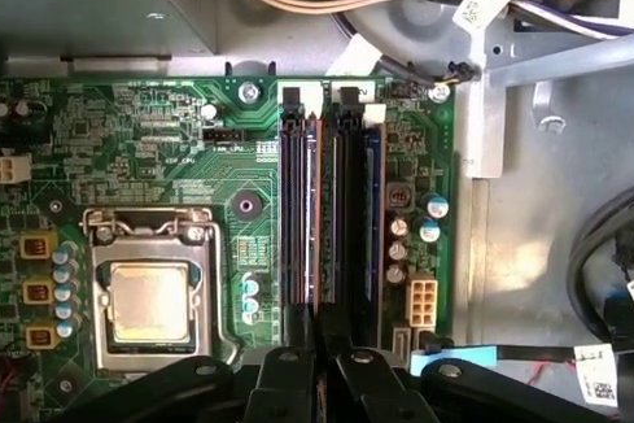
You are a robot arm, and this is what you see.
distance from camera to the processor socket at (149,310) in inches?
7.9 in
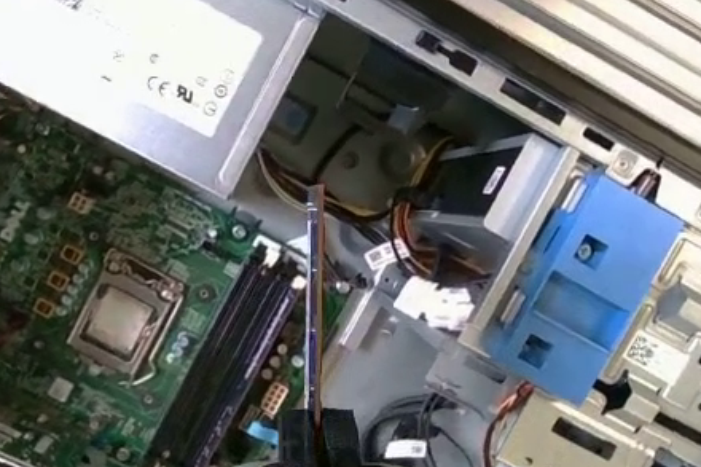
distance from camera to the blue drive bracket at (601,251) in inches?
9.4 in
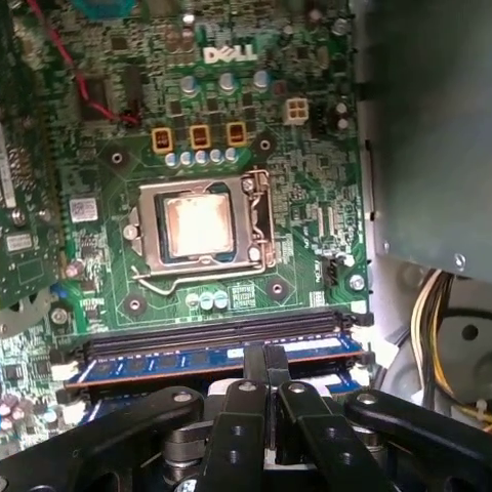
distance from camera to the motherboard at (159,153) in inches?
7.9 in
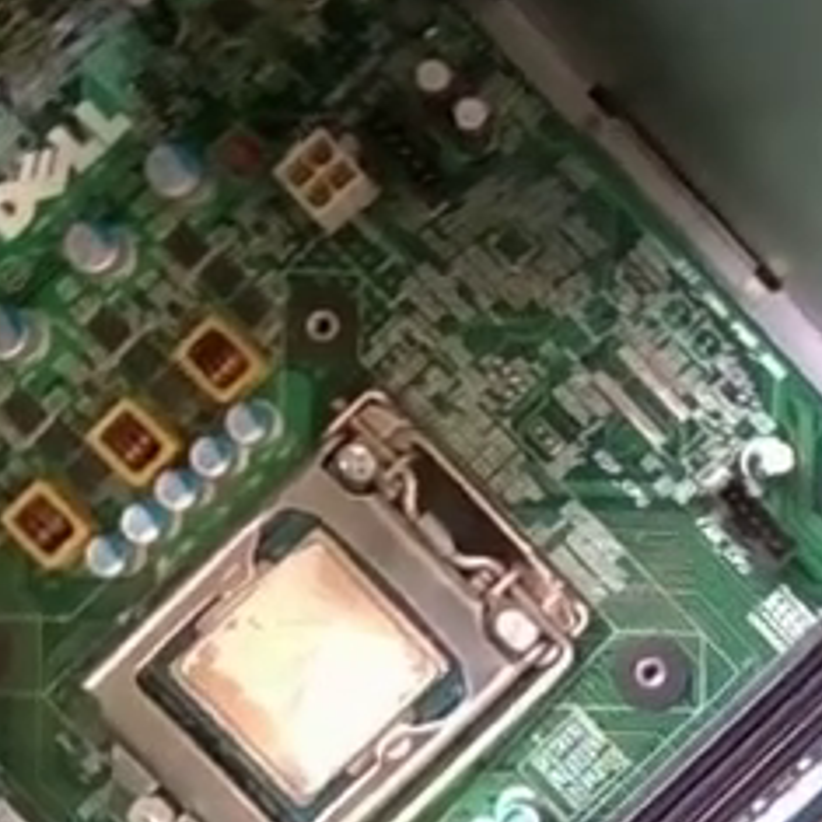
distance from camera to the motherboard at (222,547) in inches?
8.4 in
